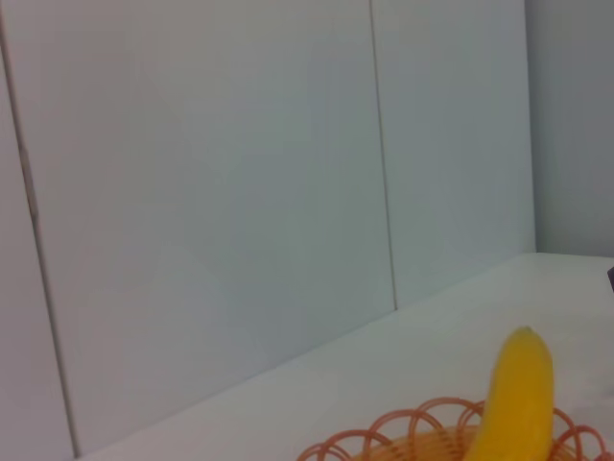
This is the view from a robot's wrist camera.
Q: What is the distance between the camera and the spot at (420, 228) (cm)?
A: 74.0 centimeters
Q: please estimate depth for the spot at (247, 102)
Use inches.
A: 21.6 inches
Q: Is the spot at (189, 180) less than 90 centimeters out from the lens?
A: Yes
